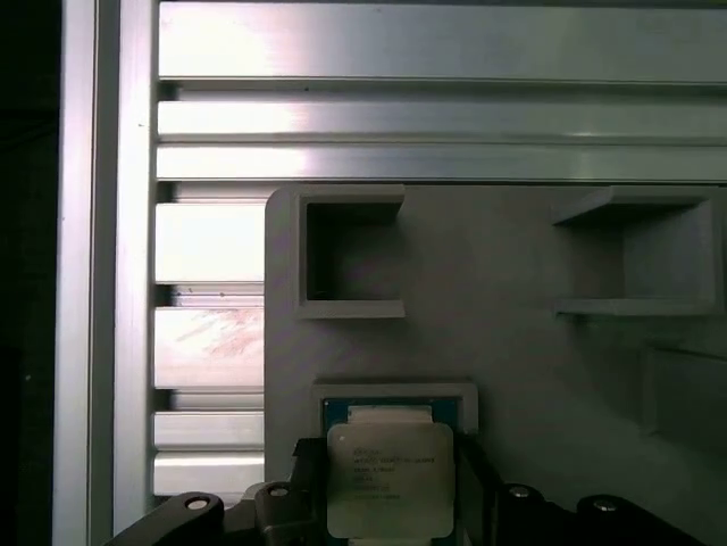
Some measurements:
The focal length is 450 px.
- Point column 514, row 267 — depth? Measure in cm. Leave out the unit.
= 16.8
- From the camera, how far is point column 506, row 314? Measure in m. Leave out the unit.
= 0.168
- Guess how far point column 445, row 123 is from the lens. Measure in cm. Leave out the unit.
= 17.7
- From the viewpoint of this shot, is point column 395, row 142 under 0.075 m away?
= no
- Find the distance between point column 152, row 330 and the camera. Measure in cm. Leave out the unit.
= 17.2
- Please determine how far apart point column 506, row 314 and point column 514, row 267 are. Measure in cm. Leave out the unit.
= 1.8
